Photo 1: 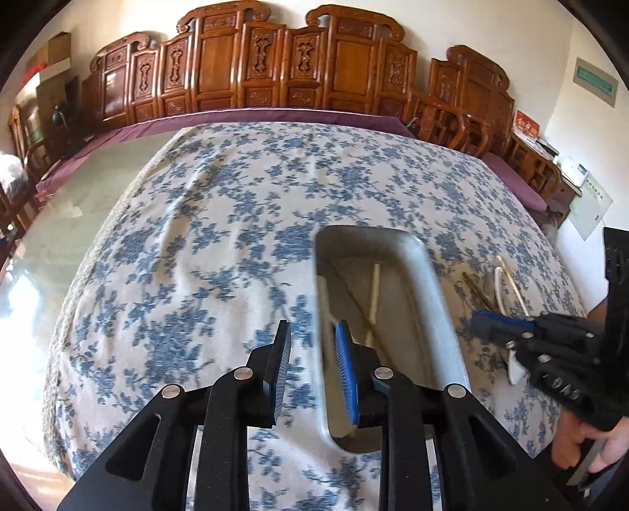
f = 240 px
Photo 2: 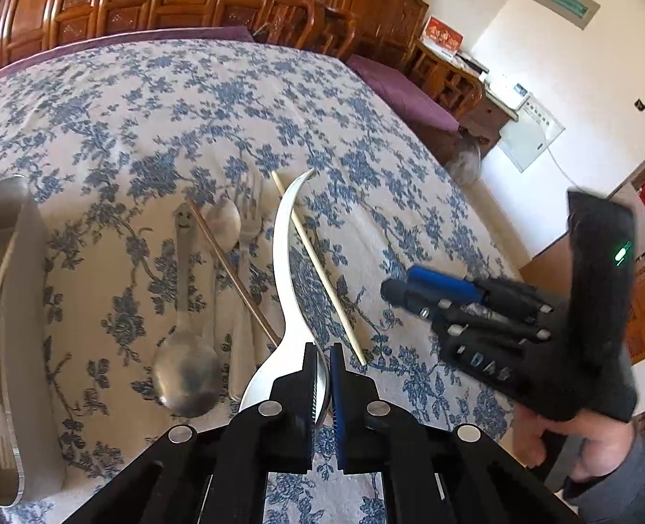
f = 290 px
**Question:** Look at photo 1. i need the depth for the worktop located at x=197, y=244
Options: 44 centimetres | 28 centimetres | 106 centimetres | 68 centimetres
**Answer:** 28 centimetres

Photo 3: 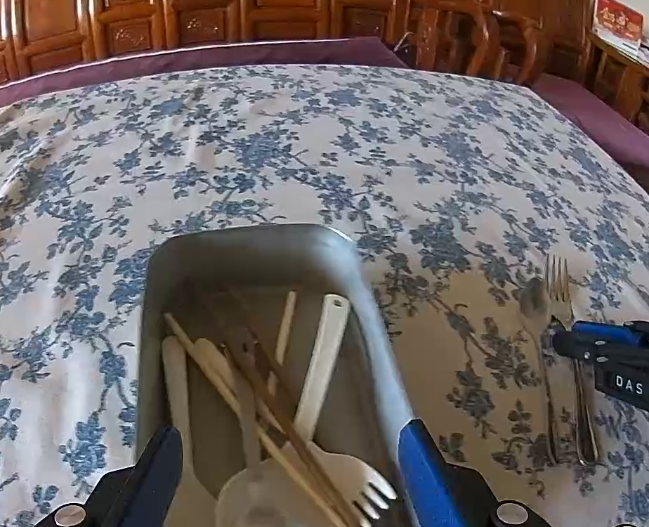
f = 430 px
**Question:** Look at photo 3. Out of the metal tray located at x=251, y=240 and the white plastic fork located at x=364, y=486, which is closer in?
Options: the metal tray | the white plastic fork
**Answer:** the white plastic fork

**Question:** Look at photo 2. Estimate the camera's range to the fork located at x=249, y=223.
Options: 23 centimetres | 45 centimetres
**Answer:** 23 centimetres

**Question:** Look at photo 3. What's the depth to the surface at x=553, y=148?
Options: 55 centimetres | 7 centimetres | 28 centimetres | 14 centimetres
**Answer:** 55 centimetres

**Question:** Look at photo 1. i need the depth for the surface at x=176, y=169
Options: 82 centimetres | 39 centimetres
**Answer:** 39 centimetres

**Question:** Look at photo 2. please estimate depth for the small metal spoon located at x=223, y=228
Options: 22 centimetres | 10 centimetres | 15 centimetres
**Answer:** 22 centimetres

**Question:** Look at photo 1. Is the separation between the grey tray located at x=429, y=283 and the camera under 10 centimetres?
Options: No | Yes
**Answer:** No

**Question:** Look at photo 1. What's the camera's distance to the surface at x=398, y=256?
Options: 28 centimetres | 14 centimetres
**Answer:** 28 centimetres

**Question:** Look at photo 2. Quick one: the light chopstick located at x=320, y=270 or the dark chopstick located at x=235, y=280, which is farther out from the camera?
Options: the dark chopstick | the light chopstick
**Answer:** the light chopstick

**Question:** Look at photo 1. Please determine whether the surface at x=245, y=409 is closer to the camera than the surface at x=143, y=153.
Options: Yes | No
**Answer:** Yes

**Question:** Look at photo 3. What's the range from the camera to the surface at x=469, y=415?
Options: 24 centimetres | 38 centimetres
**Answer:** 24 centimetres

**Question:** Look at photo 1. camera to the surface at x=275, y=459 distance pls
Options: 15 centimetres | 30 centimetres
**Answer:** 15 centimetres

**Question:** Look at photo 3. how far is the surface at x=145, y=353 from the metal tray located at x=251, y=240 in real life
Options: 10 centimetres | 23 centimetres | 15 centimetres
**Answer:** 10 centimetres

